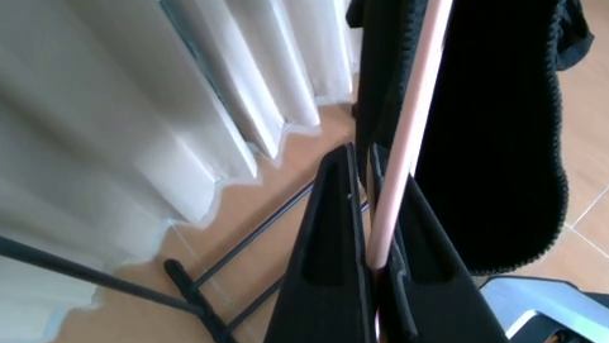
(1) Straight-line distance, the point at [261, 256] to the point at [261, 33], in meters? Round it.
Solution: 0.6
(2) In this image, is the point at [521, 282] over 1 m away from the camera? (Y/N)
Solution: N.
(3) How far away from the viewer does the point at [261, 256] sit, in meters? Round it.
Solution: 1.2
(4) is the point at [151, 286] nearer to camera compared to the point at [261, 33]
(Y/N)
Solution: N.
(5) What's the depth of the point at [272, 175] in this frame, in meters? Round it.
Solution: 1.3
